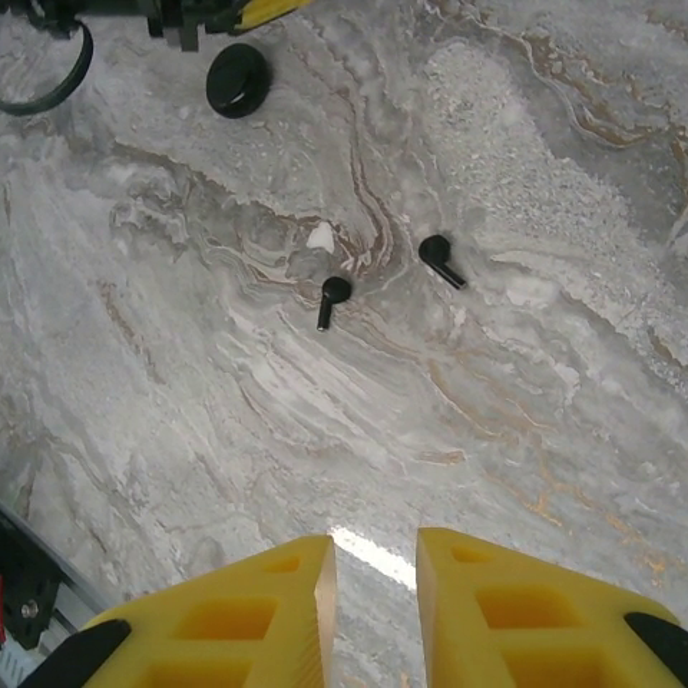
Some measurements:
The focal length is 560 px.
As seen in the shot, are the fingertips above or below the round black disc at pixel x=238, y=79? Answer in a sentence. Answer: In the shot, the fingertips are below the round black disc at pixel x=238, y=79.
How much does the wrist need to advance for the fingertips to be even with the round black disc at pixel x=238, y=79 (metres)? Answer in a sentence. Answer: The forward offset of the round black disc at pixel x=238, y=79 from the gripper's fingertips along the gripper's axis is 0.335 m.
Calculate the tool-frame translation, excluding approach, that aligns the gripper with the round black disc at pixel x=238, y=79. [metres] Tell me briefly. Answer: The gripper should go 0.088 m left and 0.068 m up.
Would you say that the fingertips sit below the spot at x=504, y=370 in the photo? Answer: Yes.
